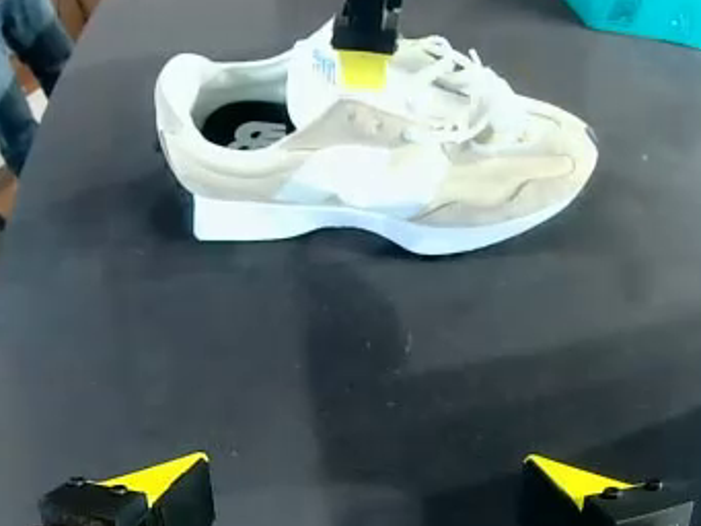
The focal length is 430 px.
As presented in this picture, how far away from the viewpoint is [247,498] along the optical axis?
0.732 ft

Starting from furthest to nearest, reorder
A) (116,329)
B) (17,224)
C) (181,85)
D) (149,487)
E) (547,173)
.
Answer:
(17,224) > (116,329) > (547,173) > (181,85) > (149,487)

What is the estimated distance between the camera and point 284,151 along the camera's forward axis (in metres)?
0.219

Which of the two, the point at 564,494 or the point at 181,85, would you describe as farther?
the point at 181,85

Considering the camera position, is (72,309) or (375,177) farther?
(72,309)

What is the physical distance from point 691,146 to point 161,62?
0.555m

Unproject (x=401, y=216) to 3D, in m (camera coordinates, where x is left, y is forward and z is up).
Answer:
(-0.031, 0.258, 0.028)

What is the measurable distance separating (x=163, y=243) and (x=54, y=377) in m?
0.135

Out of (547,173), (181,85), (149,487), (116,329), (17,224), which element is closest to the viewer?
(149,487)

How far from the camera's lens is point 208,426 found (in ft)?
0.798

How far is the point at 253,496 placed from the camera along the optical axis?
224 millimetres

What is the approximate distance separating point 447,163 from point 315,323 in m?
0.125

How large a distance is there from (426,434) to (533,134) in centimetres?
19.2

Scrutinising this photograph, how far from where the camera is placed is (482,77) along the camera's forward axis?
0.761ft

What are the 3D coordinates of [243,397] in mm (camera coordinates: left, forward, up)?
(66, 250, -81)

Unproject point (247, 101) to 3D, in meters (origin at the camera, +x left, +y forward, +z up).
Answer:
(0.069, 0.271, 0.109)

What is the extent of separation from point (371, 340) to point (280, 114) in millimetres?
161

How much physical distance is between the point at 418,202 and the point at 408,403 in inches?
4.63

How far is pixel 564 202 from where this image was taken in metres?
0.254

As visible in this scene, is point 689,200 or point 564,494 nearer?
point 564,494

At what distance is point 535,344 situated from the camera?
0.252 meters

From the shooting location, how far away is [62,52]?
98.4 centimetres

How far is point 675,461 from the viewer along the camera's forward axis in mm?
207
